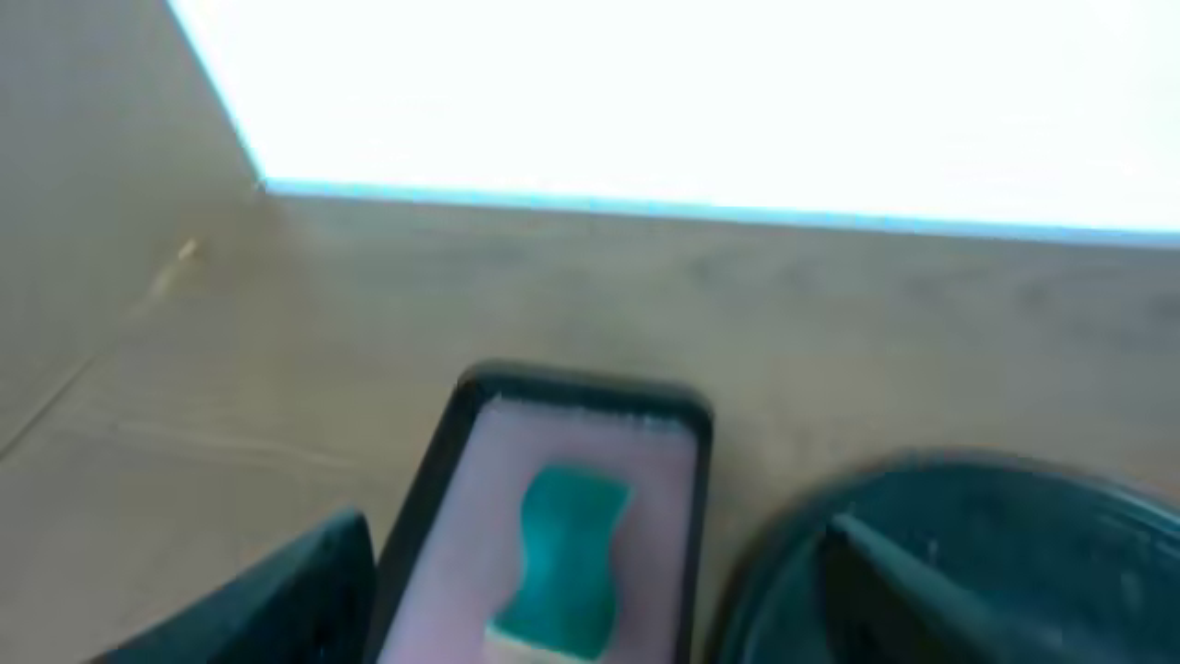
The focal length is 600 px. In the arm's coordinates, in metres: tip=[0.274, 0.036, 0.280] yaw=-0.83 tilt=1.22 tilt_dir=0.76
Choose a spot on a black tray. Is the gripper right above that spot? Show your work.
Black tray: at (696, 515)
Spot straight below the gripper: below the image
Error right in the image ≈ 0.055 m
Error up in the image ≈ 0.145 m
Image right, in the arm's axes = (cos(yaw), sin(yaw)) = (cos(-0.83), sin(-0.83)) = (0.675, -0.738)
Image up, in the arm's axes = (-sin(yaw), cos(yaw)) = (0.738, 0.675)
Move = error right × image right + error up × image up = 0.055 × (0.675, -0.738) + 0.145 × (0.738, 0.675) = (0.144, 0.057) m
Goal = tip + move = (0.274, 0.036) + (0.144, 0.057) = (0.418, 0.093) m
Distance to move = √(0.144² + 0.057²) = 0.155 m
Lined up (within 0.02 m)? 0.155 ≥ 0.02, so no
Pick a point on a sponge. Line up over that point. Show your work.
Sponge: at (594, 535)
Spot straight below the gripper: below the image
Error right in the image ≈ -0.010 m
Error up in the image ≈ 0.122 m
Image right, in the arm's axes = (cos(yaw), sin(yaw)) = (cos(-0.83), sin(-0.83)) = (0.675, -0.738)
Image up, in the arm's axes = (-sin(yaw), cos(yaw)) = (0.738, 0.675)
Move = error right × image right + error up × image up = -0.010 × (0.675, -0.738) + 0.122 × (0.738, 0.675) = (0.083, 0.090) m
Goal = tip + move = (0.274, 0.036) + (0.083, 0.090) = (0.357, 0.126) m
Distance to move = √(0.083² + 0.090²) = 0.122 m
Lined up before moving (within 0.02 m)? 0.122 ≥ 0.02, so no
